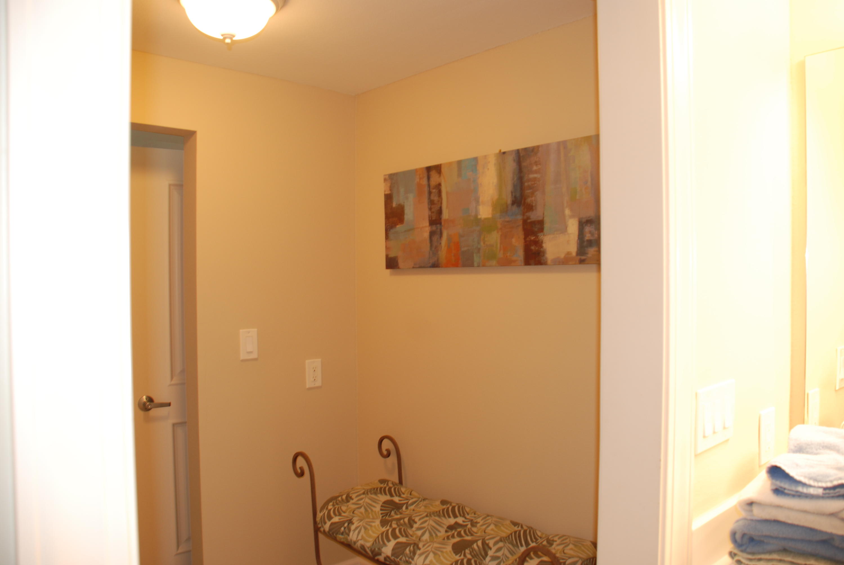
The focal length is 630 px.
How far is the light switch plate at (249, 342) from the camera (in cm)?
255.3
